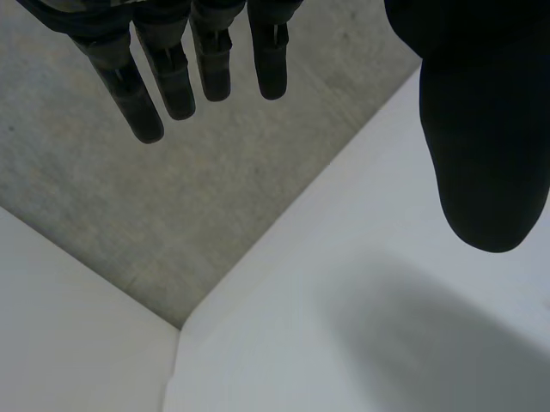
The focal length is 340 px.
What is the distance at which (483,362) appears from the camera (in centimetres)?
20.4

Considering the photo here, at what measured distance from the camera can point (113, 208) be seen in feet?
2.11

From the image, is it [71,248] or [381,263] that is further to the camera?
[71,248]

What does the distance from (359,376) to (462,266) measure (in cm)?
11.9

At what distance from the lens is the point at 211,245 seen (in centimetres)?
69.3

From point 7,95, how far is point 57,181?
0.16 m

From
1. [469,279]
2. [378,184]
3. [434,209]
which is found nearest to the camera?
[469,279]

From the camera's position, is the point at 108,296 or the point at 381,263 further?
the point at 108,296

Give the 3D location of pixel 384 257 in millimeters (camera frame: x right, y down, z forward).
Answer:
(110, 50, 342)

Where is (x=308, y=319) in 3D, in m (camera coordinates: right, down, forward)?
(0.036, 0.121, 0.366)

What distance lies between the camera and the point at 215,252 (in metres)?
0.70

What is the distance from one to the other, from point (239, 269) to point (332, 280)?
319 millimetres

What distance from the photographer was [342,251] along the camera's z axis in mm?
410

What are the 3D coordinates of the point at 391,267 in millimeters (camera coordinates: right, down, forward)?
(111, 56, 324)

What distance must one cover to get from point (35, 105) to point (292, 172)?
0.48 meters

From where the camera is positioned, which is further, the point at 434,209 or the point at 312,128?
the point at 312,128

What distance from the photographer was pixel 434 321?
249 millimetres

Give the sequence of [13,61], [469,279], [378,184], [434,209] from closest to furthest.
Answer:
1. [469,279]
2. [434,209]
3. [378,184]
4. [13,61]

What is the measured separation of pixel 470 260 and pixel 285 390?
7.89 inches

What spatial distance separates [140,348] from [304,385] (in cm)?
37.1

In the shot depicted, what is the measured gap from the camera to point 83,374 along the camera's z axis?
0.44 metres

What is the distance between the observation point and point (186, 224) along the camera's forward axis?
67.4cm

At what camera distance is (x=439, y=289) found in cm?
26.5
